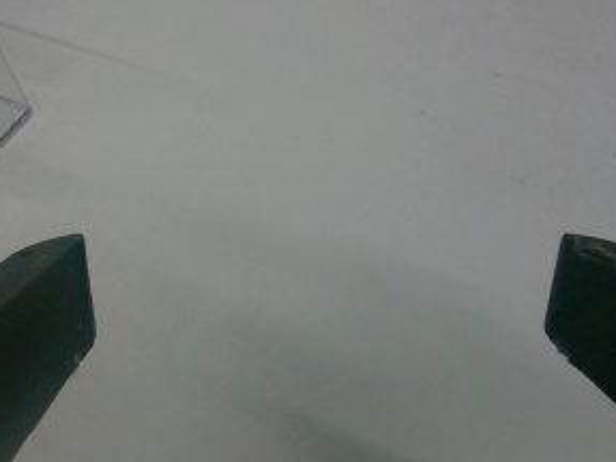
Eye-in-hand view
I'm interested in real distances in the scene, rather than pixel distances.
Between the point at <509, 241> and the point at <110, 162>, the distance is 16.2 cm.
Measured point to point, the point at <22, 237> and the point at <48, 76> are 9.1 cm apart.
The point at <110, 162> sits 18.7 cm from the camera.
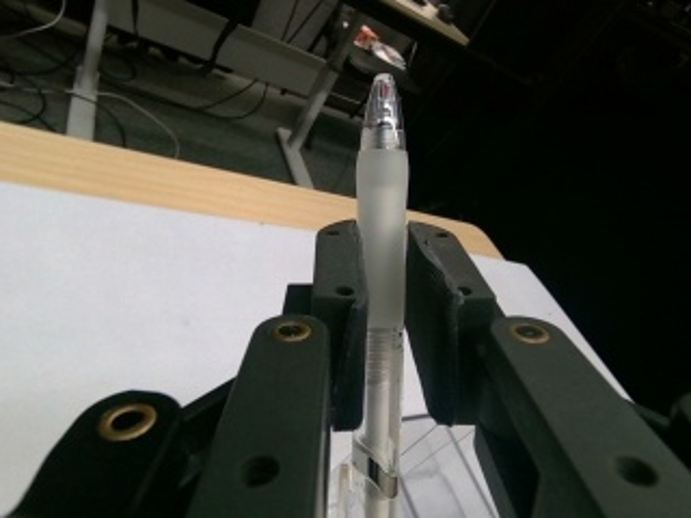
Between the organizer at pixel <432, 454> and the pen at pixel <383, 236>, the distance is 26.1 cm.
Measured point to point, the point at <219, 279> and the point at <333, 147> are 185.8 cm apart.
The pen at pixel <383, 236> sits 10.4 cm from the camera.
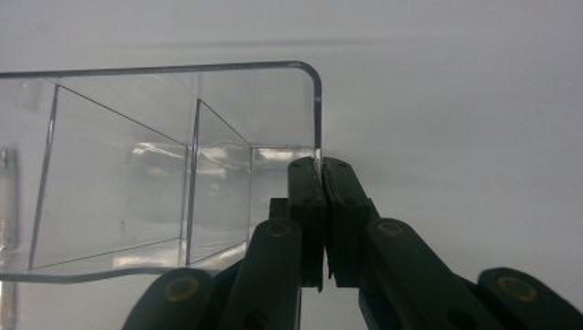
Between the point at <18, 158> and the point at <508, 140>, the distance is 32.7 cm.
Measured point to point, the point at <359, 278> and the point at <344, 138> are 10.7 cm apart.
The point at <18, 158> sits 22.4 cm from the camera.
